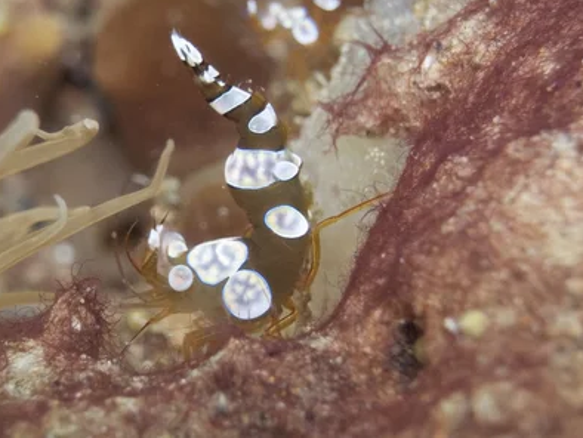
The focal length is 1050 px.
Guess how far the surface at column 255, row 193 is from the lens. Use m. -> Around 0.043 m.
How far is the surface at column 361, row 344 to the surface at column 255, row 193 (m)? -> My estimate is 0.009 m.
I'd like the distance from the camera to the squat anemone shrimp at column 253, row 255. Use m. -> Approximately 0.042 m.
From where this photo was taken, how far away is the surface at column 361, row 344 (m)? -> The depth is 0.035 m.
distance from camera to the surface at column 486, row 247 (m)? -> 0.033 m from the camera.
